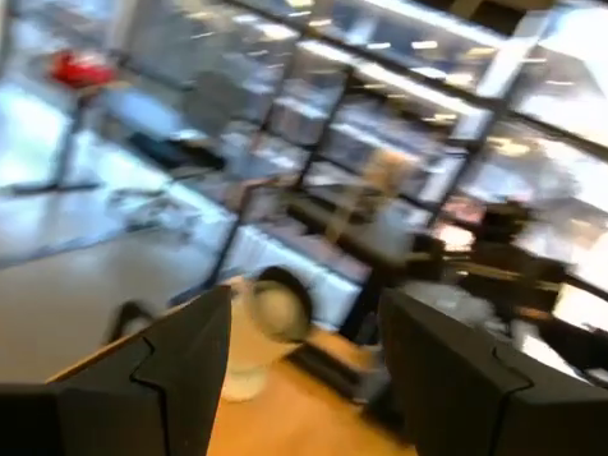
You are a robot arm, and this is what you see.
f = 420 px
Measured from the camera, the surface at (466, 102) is 309.8 centimetres away.
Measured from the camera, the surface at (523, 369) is 6.7 centimetres away.
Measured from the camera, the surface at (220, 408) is 55.5 centimetres away.
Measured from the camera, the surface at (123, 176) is 336.5 centimetres away.
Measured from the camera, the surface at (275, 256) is 285.8 centimetres away.
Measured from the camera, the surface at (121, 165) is 354.8 centimetres away.
